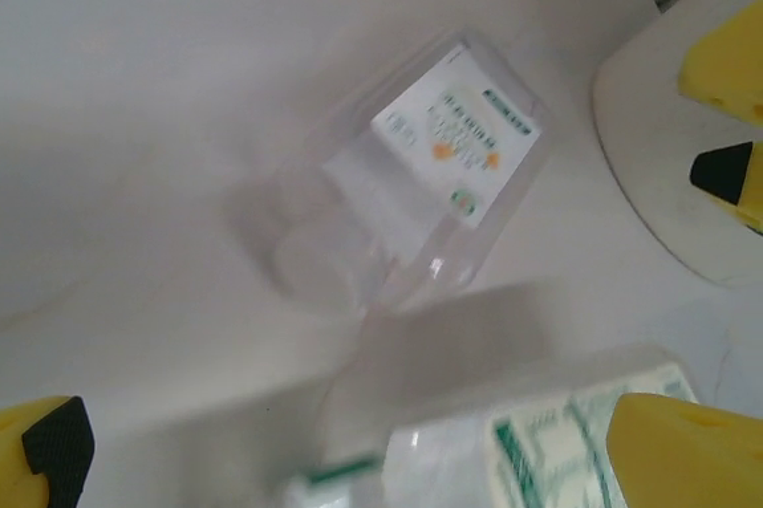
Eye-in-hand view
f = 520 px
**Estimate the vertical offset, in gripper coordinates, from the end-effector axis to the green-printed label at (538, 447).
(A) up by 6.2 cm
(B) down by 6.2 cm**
(B) down by 6.2 cm

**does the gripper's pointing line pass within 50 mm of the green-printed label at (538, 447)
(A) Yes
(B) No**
(B) No

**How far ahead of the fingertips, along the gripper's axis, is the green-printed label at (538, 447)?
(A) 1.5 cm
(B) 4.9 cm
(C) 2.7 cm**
(B) 4.9 cm

